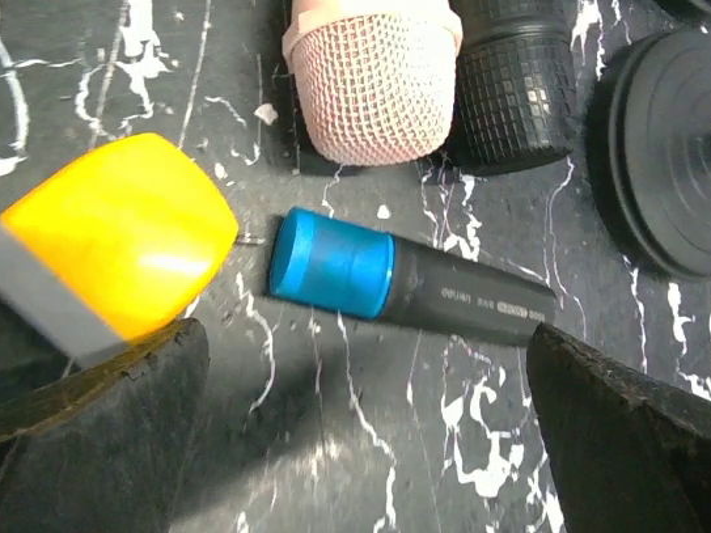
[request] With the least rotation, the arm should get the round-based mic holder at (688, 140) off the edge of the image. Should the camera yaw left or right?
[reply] Left
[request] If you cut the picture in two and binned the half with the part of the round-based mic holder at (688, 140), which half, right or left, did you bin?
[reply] Right
